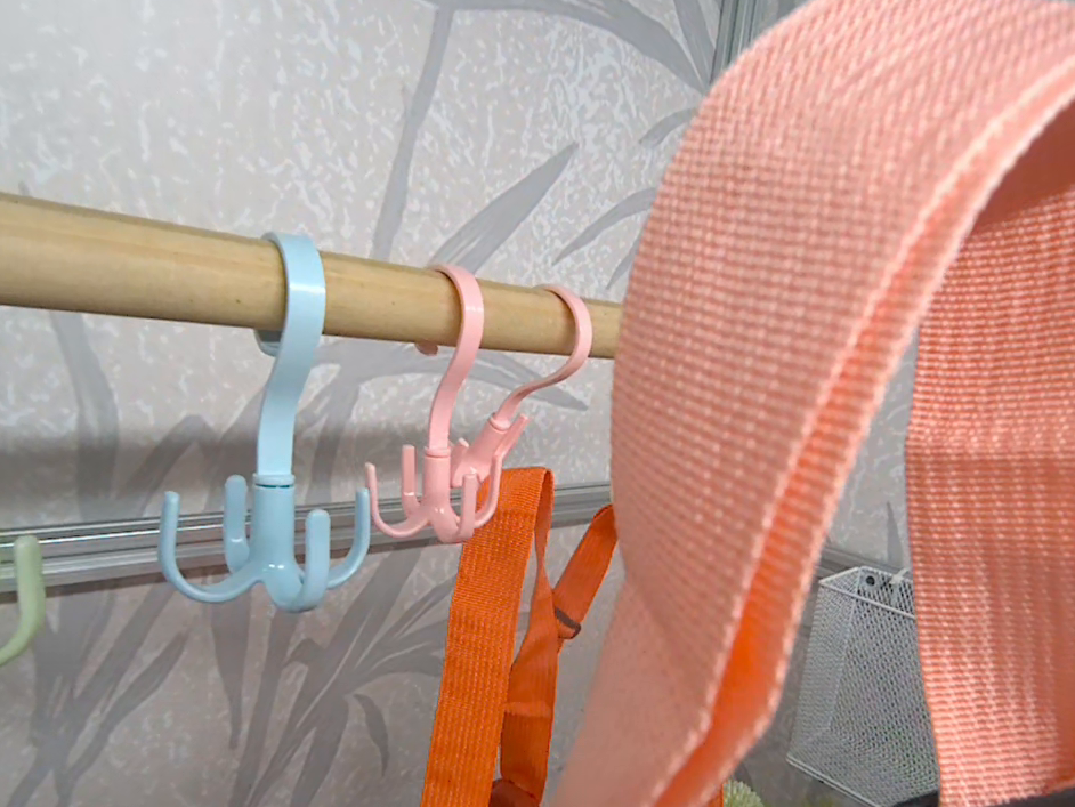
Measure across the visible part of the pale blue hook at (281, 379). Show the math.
Physical size: about 12.0 cm
Endpoints: (259, 584), (298, 236)
Size in pixels = sqrt((298 - 259)^2 + (584 - 236)^2) = 350 px
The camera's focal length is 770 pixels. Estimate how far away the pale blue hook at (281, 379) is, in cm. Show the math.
Depth = focal length * physical size / size in pixels = 770 * 12.0 / 350 = 26.4 cm
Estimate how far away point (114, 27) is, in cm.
46.5
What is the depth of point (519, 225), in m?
0.720
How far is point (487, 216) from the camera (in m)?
0.693
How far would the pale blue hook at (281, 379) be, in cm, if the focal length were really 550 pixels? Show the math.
Depth = focal length * physical size / size in pixels = 550 * 12.0 / 350 = 18.9 cm
